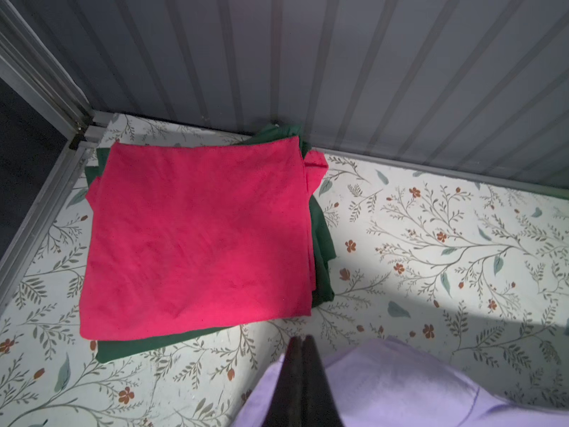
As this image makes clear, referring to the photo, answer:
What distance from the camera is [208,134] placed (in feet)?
1.302

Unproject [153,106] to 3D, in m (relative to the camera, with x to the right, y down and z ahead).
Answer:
(-0.211, -0.161, 0.404)

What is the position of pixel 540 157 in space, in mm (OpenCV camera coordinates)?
(427, -88, 369)

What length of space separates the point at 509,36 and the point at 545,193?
323 millimetres

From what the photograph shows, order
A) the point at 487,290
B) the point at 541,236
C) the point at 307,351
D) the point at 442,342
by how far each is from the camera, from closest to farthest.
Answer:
the point at 307,351, the point at 442,342, the point at 487,290, the point at 541,236

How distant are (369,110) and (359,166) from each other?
3.23 inches

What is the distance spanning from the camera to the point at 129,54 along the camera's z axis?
1.073 feet

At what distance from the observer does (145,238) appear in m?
0.258

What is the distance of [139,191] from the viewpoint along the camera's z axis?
0.265m

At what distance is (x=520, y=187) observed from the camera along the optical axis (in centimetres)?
40.4

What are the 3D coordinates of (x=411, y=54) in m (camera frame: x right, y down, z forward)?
(0.148, -0.172, 0.267)

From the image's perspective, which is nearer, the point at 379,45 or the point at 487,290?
the point at 379,45

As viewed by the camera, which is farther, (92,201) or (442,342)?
(442,342)

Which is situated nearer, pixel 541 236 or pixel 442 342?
pixel 442 342

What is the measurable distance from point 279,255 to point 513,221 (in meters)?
0.399

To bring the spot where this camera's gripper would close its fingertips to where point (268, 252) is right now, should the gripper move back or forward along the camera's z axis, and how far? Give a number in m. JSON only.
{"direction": "forward", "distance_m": 0.166}

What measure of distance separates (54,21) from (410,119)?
1.548ft

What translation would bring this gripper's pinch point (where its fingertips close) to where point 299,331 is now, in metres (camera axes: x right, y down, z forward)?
(0.014, 0.085, 0.201)

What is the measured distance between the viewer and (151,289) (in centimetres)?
24.1

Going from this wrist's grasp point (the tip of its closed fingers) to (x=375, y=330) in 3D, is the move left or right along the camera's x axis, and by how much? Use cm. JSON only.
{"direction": "right", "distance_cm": 11.2}

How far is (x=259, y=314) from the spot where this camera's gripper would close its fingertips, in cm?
16.2

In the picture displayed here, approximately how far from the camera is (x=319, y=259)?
0.916 feet

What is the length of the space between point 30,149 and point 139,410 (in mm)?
372

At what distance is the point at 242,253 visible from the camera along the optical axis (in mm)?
255

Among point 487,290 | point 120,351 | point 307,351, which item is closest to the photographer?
point 307,351

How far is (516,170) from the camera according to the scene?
404 mm

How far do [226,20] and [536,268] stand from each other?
535 millimetres
